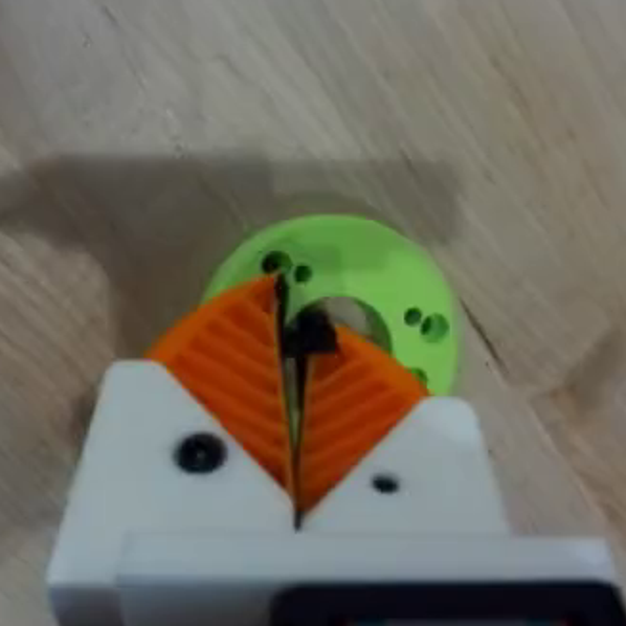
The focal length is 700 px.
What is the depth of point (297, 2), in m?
0.23
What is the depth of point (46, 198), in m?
0.22
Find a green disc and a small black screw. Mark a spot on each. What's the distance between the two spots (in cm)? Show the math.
Green disc: pixel (399, 280), depth ≈ 22.4 cm
Small black screw: pixel (313, 335), depth ≈ 18.0 cm
Gap across the image ≈ 3.3 cm
Depth gap = 22.4 - 18.0 = 4.4 cm
Straight-line distance = √(gap across the image² + depth gap²) = √(3.3² + 4.4²) = 5.5 cm
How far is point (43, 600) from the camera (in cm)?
22.8
